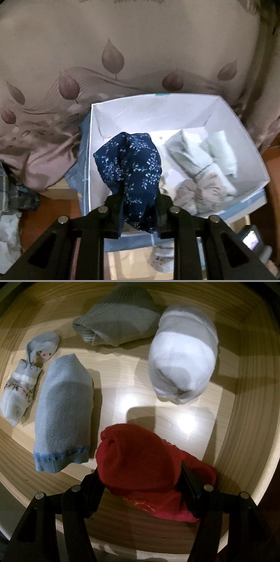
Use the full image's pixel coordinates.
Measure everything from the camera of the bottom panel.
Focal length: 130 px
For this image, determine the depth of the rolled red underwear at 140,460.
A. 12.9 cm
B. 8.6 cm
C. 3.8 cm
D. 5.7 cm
B. 8.6 cm
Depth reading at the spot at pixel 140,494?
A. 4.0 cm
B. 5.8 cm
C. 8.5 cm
C. 8.5 cm
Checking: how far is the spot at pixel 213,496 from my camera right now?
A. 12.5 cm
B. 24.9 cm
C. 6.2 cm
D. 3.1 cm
C. 6.2 cm
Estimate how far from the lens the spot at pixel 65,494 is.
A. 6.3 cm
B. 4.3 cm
A. 6.3 cm
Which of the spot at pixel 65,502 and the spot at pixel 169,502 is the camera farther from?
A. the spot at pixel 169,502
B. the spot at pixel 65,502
A. the spot at pixel 169,502
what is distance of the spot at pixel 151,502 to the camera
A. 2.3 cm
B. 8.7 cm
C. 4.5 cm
B. 8.7 cm
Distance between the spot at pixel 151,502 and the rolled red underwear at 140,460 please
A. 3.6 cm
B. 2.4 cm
A. 3.6 cm
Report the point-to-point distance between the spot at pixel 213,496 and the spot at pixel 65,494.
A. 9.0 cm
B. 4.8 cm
A. 9.0 cm
